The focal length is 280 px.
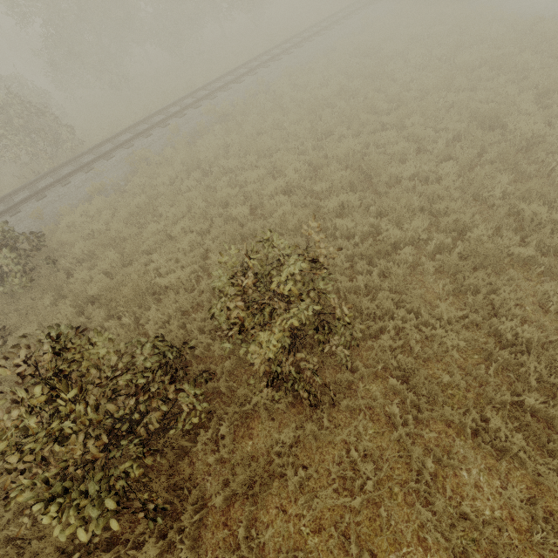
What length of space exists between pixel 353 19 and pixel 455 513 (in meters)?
24.6

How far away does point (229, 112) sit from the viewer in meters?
12.9

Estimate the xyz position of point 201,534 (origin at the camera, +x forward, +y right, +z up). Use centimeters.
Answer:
(382, -106, -351)

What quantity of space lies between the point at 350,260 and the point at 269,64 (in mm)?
15198

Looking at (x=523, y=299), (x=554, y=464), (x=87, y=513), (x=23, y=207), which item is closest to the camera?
(x=87, y=513)

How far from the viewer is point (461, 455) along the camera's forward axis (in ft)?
11.9

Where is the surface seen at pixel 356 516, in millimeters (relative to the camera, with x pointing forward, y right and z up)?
(3580, 990, -3049)

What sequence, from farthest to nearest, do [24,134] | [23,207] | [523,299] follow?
1. [24,134]
2. [23,207]
3. [523,299]

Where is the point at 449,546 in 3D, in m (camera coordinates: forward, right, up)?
(3.16, 1.93, -3.03)

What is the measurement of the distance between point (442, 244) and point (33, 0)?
24.3 meters

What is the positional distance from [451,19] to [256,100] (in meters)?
11.3

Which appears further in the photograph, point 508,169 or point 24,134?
point 24,134

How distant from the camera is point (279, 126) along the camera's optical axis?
36.7ft

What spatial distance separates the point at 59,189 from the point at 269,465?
41.8ft

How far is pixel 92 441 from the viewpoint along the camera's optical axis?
3.04m

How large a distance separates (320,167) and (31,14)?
68.2 feet

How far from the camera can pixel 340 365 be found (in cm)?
484

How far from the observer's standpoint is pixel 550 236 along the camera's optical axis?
5480 mm

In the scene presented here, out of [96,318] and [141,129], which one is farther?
[141,129]

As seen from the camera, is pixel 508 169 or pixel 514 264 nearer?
pixel 514 264

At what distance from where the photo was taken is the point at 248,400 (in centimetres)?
450

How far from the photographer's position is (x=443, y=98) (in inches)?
379

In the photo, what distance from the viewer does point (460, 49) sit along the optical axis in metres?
11.3
